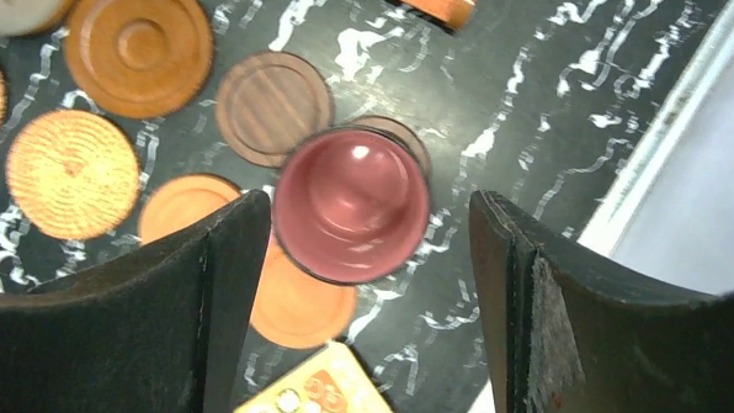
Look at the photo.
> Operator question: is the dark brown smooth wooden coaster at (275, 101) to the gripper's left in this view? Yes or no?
Yes
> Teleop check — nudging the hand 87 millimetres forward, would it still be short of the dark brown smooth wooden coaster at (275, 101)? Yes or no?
Yes
